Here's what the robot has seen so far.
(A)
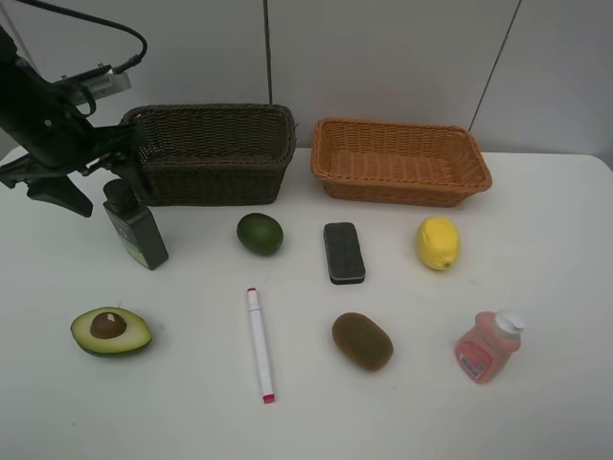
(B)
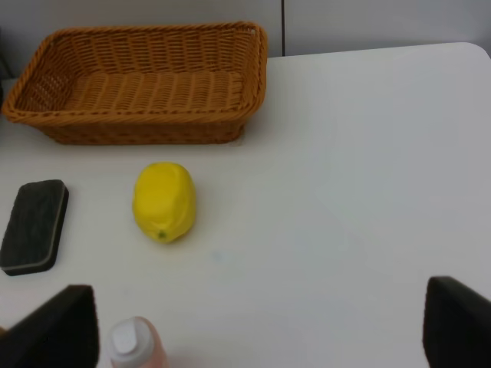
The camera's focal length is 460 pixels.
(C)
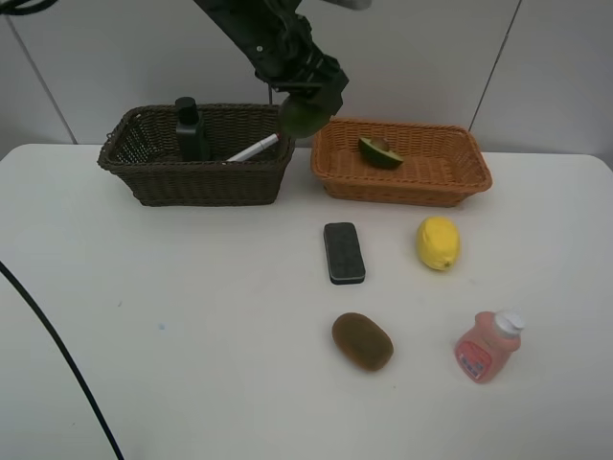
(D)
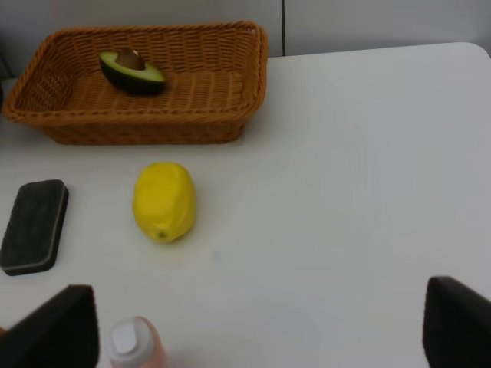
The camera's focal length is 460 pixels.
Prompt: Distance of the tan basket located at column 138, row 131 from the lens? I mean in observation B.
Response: The photo places the tan basket located at column 138, row 131 at a depth of 516 millimeters.

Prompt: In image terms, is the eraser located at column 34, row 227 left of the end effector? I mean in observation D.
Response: Yes.

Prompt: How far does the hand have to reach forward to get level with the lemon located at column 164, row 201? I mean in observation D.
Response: Looking down the gripper's axis, the fingertips are behind the lemon located at column 164, row 201 by 287 millimeters.

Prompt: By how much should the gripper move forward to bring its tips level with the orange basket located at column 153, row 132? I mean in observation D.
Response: Depth-wise, along the approach, the orange basket located at column 153, row 132 lies in front of the fingers by 404 millimeters.

